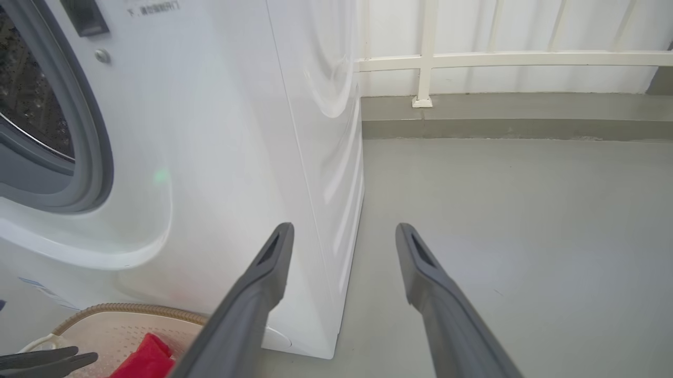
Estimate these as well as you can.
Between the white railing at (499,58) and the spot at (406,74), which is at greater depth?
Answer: spot at (406,74)
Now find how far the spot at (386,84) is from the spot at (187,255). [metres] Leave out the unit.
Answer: 0.891
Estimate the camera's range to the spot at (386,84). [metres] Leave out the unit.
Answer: 0.940
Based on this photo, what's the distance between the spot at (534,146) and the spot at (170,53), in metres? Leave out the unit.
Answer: 0.929
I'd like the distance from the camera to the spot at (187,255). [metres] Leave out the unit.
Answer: 0.242
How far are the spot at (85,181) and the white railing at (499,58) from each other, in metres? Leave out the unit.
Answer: 0.997
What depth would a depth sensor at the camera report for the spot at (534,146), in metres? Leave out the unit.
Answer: 0.752
